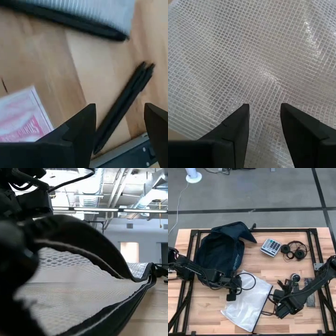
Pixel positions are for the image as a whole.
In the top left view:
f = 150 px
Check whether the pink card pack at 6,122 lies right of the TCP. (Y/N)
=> N
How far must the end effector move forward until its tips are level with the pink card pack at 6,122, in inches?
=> 1 in
